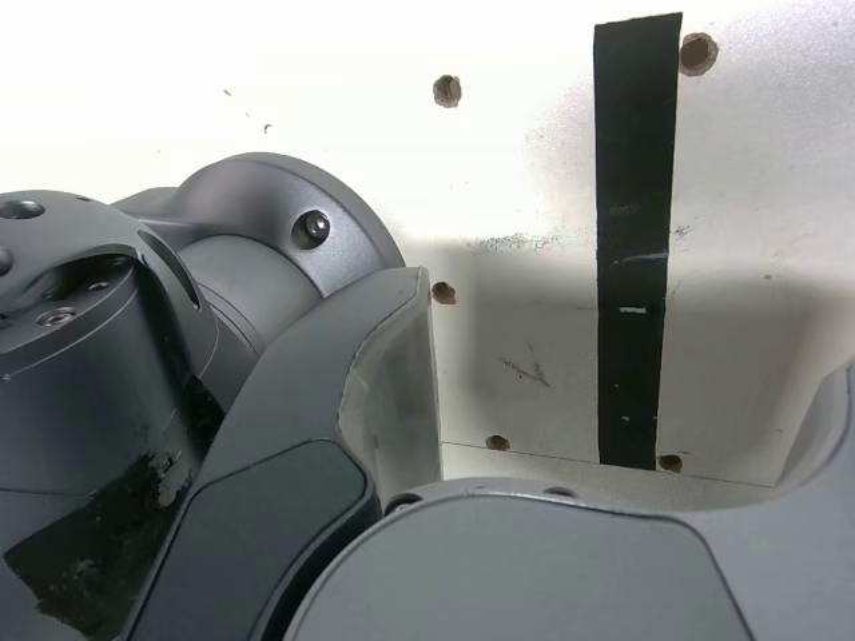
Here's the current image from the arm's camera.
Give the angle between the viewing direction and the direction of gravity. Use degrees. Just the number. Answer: 37
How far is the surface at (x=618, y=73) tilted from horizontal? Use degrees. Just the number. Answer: 1
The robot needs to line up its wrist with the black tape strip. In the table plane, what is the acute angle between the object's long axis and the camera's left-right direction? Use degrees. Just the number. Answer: 80
